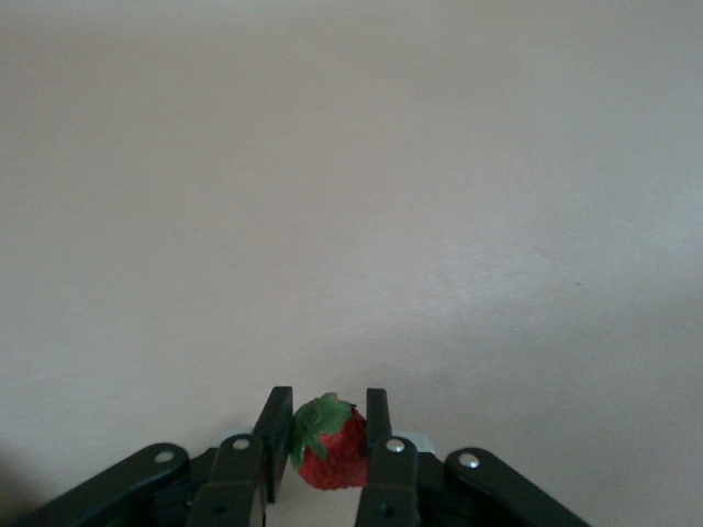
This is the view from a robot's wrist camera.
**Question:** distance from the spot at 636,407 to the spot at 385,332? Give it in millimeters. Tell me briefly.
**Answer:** About 157mm.

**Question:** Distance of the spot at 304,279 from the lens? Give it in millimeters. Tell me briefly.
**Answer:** The camera is 231mm from the spot at 304,279.

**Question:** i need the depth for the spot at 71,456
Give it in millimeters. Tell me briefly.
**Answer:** Estimated at 188mm.

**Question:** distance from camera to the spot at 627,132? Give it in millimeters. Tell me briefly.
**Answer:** Around 308mm.

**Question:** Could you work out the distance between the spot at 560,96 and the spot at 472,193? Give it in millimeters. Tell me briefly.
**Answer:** I'd say 114mm.

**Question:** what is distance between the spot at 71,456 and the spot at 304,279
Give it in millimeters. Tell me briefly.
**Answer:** Somewhere around 133mm.

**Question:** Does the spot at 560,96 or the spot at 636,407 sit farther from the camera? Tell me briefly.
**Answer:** The spot at 560,96 is deeper.

